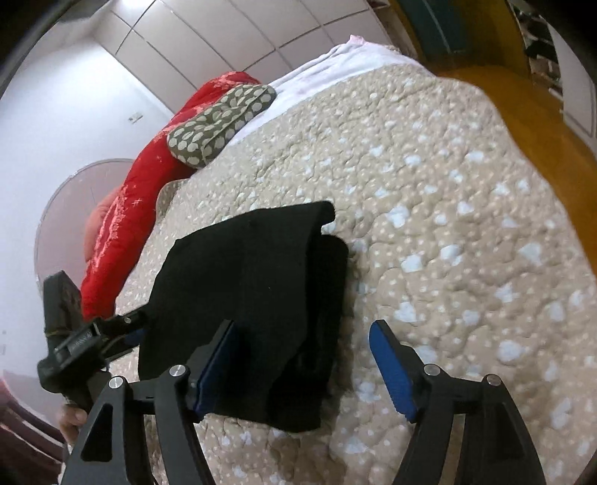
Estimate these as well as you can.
1. is the camera less than 7in away from the spot at pixel (230, 399)
(Y/N)
Y
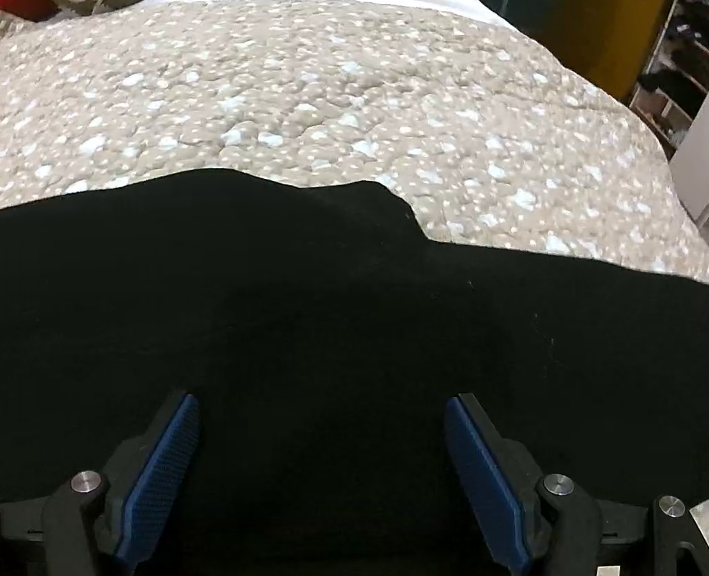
2. is the camera less than 10in away from the spot at pixel (288, 191)
(Y/N)
Y
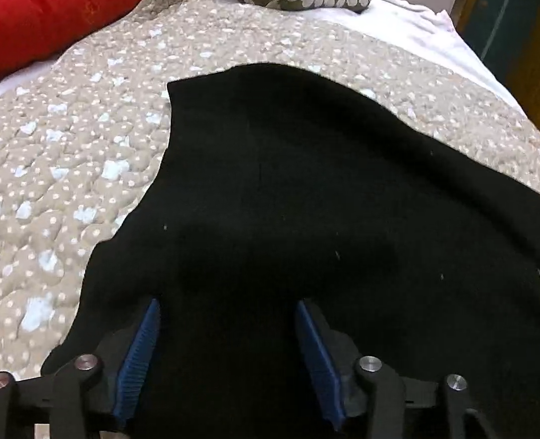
3. is the camera less than 7in away from the spot at pixel (228, 221)
(Y/N)
Y
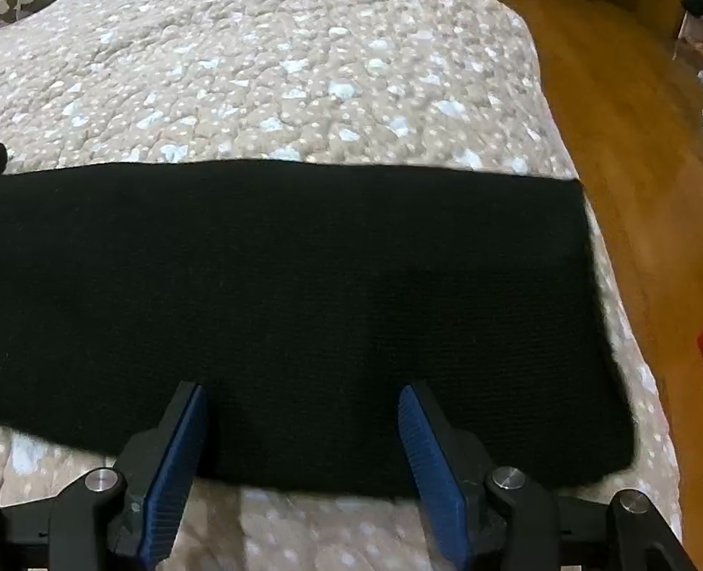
4. is the camera less than 20in away from the spot at pixel (217, 13)
(Y/N)
Y
